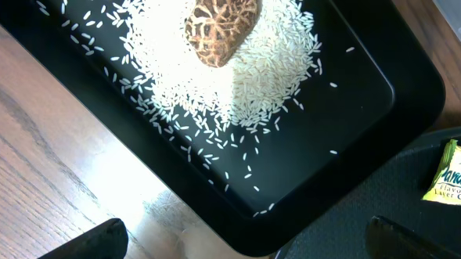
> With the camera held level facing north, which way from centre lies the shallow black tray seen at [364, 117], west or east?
east
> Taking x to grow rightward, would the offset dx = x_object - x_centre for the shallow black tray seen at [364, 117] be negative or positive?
positive
